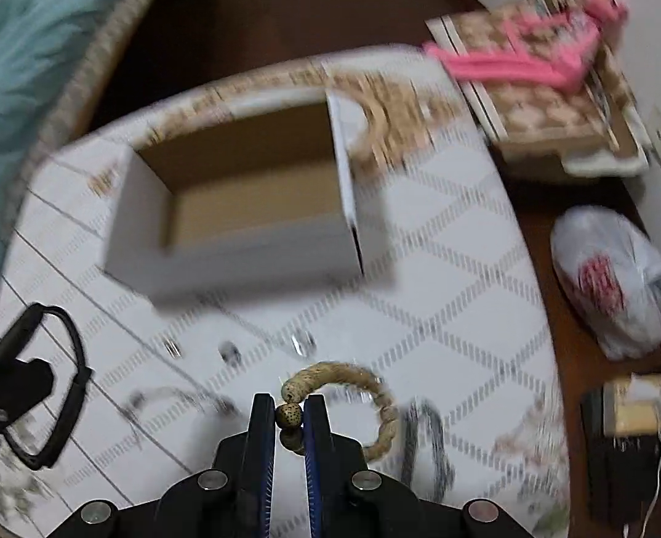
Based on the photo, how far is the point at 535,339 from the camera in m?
0.230

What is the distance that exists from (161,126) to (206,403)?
0.325 m

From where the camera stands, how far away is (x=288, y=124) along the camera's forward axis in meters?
0.288

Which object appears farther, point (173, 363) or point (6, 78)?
point (6, 78)

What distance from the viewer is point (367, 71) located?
37.1 cm

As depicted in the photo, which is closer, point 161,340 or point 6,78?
point 161,340

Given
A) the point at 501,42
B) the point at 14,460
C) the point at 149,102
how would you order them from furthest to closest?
1. the point at 149,102
2. the point at 501,42
3. the point at 14,460

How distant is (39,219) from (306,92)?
367 mm

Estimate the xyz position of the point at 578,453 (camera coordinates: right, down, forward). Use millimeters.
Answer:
(477, 320, 535)

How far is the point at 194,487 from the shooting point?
0.068 metres

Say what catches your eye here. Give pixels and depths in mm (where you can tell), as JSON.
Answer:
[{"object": "beige bead bracelet", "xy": [355, 379]}, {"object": "plastic bag", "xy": [611, 278], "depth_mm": 485}, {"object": "watch strap", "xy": [63, 383]}, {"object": "thin chain", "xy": [222, 404]}, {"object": "box", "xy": [242, 211], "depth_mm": 313}]

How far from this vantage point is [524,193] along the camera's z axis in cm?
77.1

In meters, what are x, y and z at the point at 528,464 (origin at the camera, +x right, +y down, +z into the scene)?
(0.132, 0.119, 0.196)

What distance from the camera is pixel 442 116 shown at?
0.326 meters

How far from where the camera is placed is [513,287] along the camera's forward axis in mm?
249

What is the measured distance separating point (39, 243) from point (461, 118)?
48.6cm

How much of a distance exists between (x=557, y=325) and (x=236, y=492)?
2.426 feet

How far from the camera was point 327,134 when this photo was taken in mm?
298
